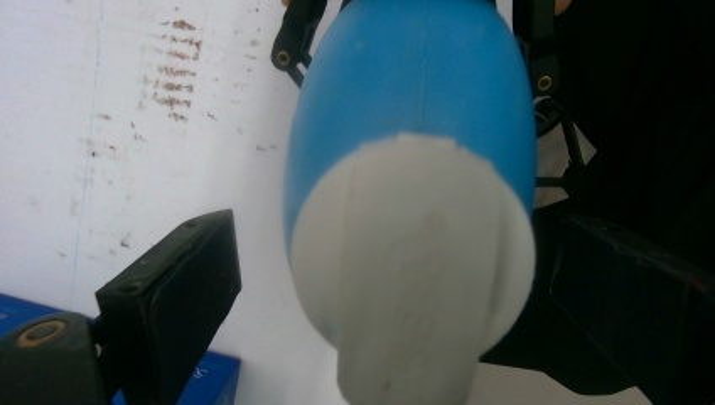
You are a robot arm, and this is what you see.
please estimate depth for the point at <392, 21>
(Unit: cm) 9.5 cm
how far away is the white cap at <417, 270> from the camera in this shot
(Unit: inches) 2.9 in
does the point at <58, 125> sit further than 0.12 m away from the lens yes
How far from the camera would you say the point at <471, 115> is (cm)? 8.7 cm
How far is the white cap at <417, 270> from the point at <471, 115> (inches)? 1.6 in
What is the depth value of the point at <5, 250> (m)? 0.313 m
